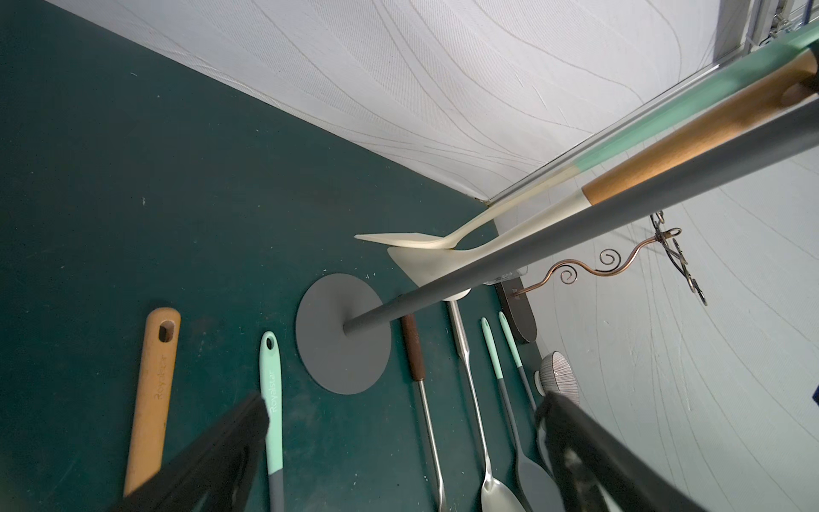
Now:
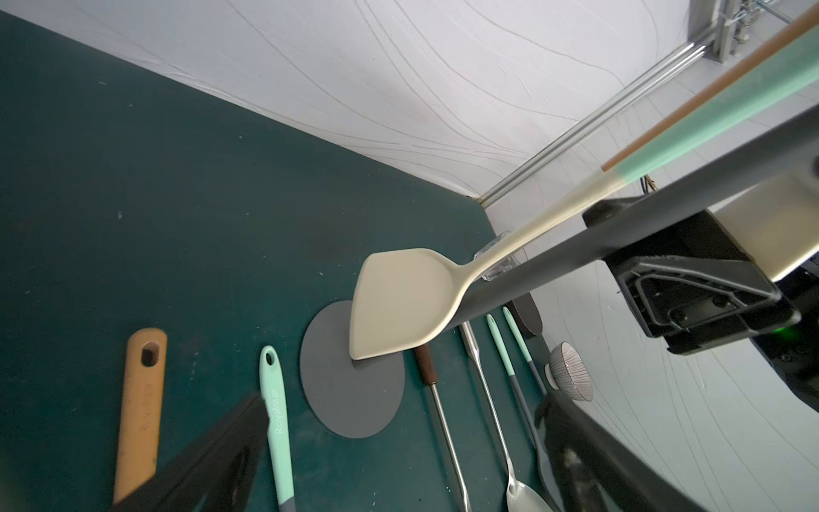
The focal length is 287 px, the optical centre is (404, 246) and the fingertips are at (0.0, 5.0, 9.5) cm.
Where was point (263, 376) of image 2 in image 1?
[263, 358]
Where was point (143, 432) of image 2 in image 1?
[157, 399]
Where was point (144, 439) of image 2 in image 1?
[157, 405]
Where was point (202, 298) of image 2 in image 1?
[213, 283]
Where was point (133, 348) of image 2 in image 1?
[151, 324]
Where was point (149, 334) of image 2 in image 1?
[166, 313]
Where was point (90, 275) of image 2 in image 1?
[117, 255]
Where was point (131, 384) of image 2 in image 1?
[149, 356]
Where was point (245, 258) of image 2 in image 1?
[253, 247]
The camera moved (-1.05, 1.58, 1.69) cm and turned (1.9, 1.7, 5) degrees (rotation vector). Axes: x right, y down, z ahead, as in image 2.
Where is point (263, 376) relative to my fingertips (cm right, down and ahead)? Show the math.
Same point in image 1: (263, 358)
Lens distortion: small
With the camera's turn undone = (263, 358) rotated by (-1.9, -1.7, -5) degrees = (261, 384)
Parallax in y = 384 - 376 = 8 px, too small to triangulate
Depth: about 25.2 cm
Right of the camera: about -12.4 cm
Down from the camera: about 10.6 cm
From the fingertips = (right, down, depth) - fingertips = (-12.4, 10.6, 25.2) - (0.0, 5.0, 9.5) = (-12.4, 5.6, 15.7) cm
If I closed now, would that point be between the fingertips? no
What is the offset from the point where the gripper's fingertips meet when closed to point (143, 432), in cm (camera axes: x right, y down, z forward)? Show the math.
Same point in image 1: (157, 399)
Lens distortion: small
With the camera's turn undone = (157, 399) rotated by (-1.9, -1.7, -5) degrees = (152, 438)
Parallax in x = 152 - 143 = 9 px, too small to triangulate
Depth: about 18.5 cm
Right of the camera: about -16.8 cm
Down from the camera: about 11.3 cm
From the fingertips = (right, down, depth) - fingertips = (-16.8, 11.3, 18.5) - (0.0, 5.0, 9.5) = (-16.8, 6.3, 9.0) cm
If I closed now, would that point be between the fingertips? no
